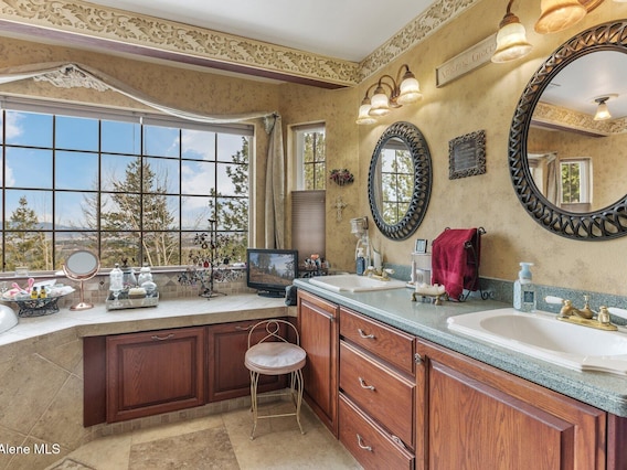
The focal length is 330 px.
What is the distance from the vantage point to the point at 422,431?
137 cm

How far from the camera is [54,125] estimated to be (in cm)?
258

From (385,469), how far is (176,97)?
3.05 meters

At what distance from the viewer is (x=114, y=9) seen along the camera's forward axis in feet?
7.07

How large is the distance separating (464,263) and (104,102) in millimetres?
2889

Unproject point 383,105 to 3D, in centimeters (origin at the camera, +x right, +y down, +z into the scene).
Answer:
(48, -90, 234)

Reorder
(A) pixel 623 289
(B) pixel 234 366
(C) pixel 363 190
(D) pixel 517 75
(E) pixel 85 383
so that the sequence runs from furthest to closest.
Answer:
(C) pixel 363 190
(B) pixel 234 366
(E) pixel 85 383
(D) pixel 517 75
(A) pixel 623 289

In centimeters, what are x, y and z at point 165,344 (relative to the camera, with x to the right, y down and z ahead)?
(-101, 75, 222)

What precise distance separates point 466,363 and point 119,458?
2019mm

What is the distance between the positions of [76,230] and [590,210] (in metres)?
3.32

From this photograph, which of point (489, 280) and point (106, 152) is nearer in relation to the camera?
point (489, 280)

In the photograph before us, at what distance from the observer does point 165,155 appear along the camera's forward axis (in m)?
2.94

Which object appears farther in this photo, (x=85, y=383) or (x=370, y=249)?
(x=370, y=249)

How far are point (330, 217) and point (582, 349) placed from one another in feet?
6.74

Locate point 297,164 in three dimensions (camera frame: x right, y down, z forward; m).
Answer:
(-0.16, -0.68, 3.24)

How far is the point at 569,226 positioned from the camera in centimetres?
147

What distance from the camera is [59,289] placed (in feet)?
7.68

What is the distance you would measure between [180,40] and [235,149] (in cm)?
106

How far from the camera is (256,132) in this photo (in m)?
3.17

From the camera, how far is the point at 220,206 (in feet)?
10.3

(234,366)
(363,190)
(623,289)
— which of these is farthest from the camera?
(363,190)

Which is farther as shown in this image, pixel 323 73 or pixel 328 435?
pixel 323 73

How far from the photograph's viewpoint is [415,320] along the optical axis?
1.43 m
